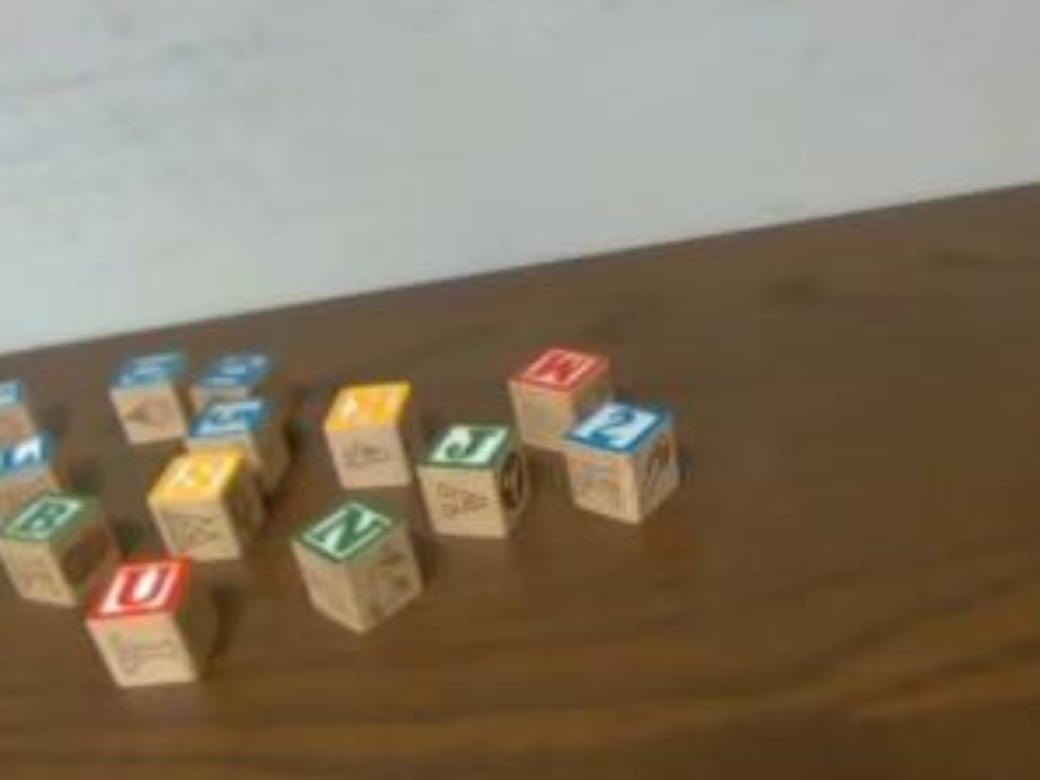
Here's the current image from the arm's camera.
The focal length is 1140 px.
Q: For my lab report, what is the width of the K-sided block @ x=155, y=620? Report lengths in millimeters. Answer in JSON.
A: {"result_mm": 40}
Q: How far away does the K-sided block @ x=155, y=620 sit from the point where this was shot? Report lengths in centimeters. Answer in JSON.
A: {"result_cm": 36.4}
